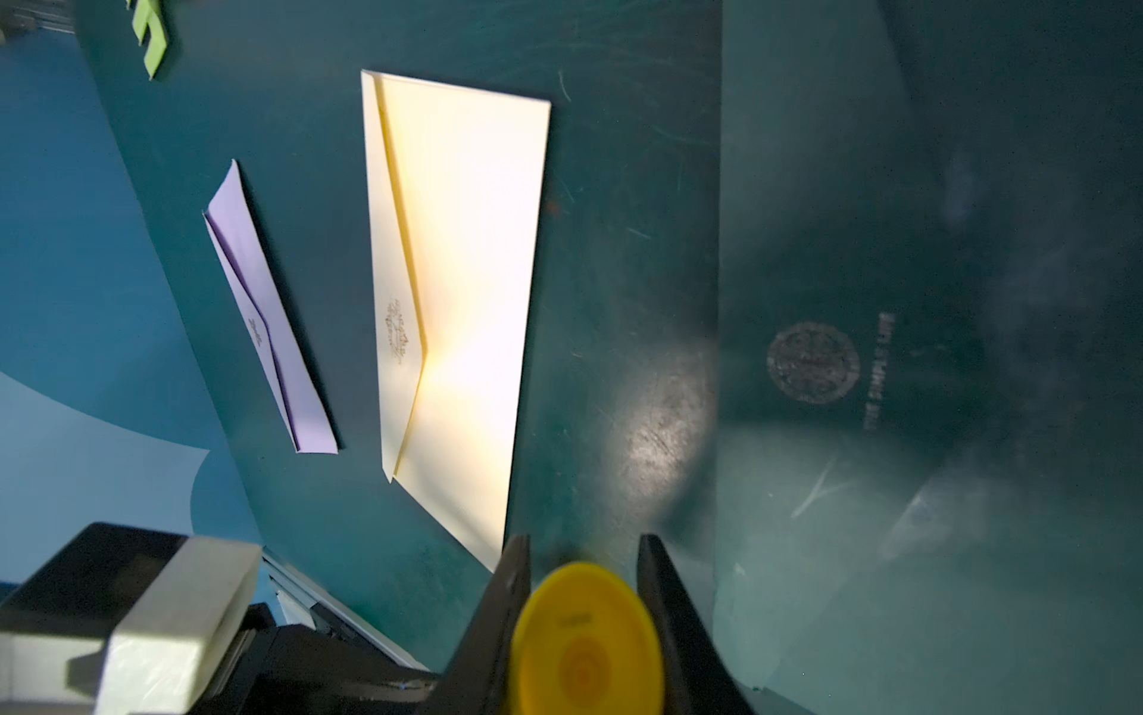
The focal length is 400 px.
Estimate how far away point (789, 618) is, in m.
0.129
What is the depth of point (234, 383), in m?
0.467
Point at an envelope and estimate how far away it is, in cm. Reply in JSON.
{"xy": [454, 142], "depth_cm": 16.3}
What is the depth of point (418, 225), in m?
0.189
